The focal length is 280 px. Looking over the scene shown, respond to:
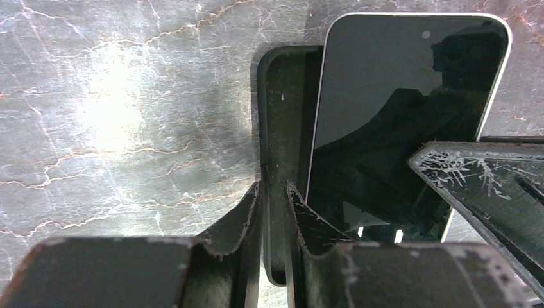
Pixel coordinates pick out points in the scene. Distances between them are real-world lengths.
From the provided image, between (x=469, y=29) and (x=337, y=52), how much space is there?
0.053 meters

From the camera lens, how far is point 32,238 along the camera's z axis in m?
0.139

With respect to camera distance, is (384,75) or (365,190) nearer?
(384,75)

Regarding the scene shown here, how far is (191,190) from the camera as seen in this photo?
15.5 centimetres

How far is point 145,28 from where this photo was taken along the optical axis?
12.2 cm

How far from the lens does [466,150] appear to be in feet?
0.352

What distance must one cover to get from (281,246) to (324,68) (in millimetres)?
117

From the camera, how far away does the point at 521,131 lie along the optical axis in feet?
0.717

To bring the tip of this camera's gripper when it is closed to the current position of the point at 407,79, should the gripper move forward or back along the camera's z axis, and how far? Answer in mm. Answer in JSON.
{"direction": "back", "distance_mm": 22}

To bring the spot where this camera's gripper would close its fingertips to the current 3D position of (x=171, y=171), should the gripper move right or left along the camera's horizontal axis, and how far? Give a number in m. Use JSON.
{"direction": "left", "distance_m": 0.054}

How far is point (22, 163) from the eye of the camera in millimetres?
126

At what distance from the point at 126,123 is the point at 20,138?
4.4cm

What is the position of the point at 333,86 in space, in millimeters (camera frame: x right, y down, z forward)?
(29, -34, 139)

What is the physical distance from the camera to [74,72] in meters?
0.120

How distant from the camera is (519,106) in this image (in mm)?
208

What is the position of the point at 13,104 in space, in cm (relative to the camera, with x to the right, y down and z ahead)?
(-11.3, -2.2, 11.8)

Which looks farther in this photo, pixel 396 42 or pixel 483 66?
pixel 396 42

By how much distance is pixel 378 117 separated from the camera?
0.138m

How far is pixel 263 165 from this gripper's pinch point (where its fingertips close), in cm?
1.8

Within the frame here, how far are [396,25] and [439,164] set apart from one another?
2.53 inches

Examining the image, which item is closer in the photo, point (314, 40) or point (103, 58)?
point (103, 58)

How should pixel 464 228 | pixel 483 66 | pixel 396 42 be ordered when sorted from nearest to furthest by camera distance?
pixel 483 66 < pixel 396 42 < pixel 464 228

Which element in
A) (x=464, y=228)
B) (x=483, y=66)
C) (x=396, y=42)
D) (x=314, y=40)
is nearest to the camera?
(x=483, y=66)

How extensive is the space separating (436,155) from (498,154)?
20 mm

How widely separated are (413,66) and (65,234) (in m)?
0.191

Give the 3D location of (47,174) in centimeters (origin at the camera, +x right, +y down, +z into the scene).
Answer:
(-10.9, 0.9, 13.1)

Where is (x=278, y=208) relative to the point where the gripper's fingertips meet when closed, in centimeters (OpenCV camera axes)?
(0.3, 1.6, 2.7)
